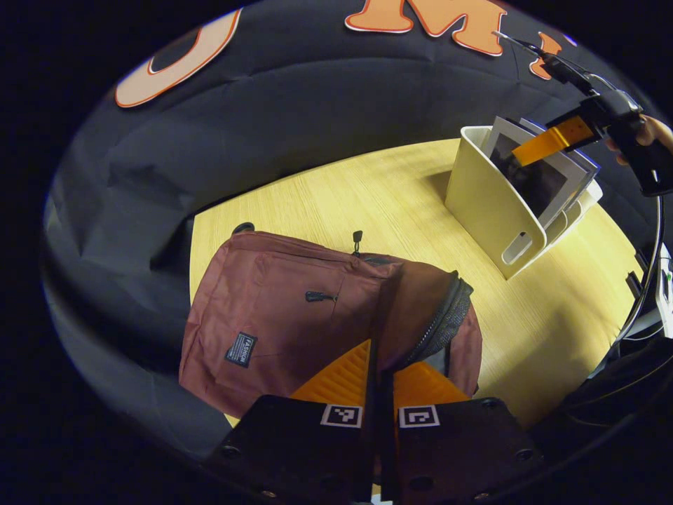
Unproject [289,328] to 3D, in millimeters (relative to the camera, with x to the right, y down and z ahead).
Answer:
(-56, 97, 239)

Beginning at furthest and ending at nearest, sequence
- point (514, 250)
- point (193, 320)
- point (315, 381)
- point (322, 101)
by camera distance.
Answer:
point (322, 101), point (514, 250), point (193, 320), point (315, 381)

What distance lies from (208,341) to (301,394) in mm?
206

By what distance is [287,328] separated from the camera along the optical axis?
239 mm

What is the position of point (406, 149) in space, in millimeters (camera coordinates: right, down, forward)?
(179, -320, 529)

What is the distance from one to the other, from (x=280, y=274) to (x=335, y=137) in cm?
36.0

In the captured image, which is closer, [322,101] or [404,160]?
[322,101]

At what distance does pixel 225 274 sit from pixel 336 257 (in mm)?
150

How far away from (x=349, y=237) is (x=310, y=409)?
34.3 cm

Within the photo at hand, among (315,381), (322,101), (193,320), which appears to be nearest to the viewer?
(315,381)

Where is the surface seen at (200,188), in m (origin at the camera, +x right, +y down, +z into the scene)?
(-0.314, -0.162, 0.423)

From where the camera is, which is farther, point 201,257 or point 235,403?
point 201,257

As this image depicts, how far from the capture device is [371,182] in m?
0.466

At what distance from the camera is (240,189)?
484 millimetres

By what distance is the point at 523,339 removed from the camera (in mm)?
238

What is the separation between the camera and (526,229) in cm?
22.1

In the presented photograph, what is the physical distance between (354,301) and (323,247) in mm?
83

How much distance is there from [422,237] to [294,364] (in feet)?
1.000

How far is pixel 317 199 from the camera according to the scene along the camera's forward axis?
0.458 m

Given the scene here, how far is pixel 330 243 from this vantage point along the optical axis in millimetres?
390

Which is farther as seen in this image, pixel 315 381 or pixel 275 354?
pixel 275 354

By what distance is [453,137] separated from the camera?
0.529m

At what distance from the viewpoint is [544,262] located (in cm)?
29.8
